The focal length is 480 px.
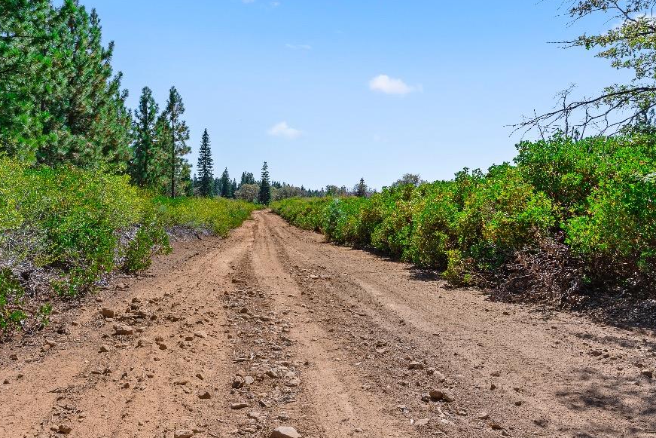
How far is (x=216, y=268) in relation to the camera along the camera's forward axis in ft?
35.2

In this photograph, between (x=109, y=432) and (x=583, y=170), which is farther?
(x=583, y=170)

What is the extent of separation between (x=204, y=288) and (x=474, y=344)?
177 inches

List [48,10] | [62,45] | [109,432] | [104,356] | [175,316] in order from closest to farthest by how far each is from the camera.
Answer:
1. [109,432]
2. [104,356]
3. [175,316]
4. [48,10]
5. [62,45]

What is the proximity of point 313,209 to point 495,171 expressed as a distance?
73.1 ft

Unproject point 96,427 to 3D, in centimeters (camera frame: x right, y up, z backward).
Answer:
(-149, -133, -312)

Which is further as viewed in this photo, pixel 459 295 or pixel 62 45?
pixel 62 45

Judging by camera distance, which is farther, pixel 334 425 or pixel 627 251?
pixel 627 251

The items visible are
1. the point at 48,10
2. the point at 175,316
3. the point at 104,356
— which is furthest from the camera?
the point at 48,10

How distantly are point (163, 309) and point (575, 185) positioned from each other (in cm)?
732

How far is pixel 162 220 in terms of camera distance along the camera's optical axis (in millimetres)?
18057

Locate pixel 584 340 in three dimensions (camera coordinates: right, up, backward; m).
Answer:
(2.81, -1.32, -5.49)

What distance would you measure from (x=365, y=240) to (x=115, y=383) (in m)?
15.6

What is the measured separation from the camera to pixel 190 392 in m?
3.71

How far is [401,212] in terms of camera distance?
13894 millimetres

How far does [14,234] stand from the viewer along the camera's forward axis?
7302 millimetres

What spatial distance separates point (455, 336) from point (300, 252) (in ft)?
34.1

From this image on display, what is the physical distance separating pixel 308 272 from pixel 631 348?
6.44m

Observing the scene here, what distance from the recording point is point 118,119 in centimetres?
3182

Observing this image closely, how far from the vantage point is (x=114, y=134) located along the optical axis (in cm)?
2792

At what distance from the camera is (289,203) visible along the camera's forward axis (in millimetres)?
51058

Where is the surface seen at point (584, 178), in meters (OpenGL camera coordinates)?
(4.62, 0.76, -8.85)

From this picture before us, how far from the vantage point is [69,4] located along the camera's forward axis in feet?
45.5
